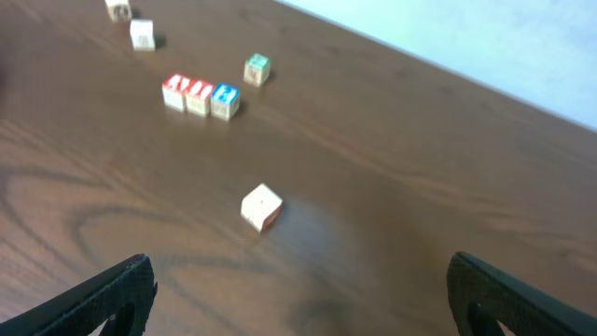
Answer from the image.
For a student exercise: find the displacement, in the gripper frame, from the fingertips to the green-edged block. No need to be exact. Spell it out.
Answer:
left: six centimetres / up: three centimetres / forward: forty centimetres
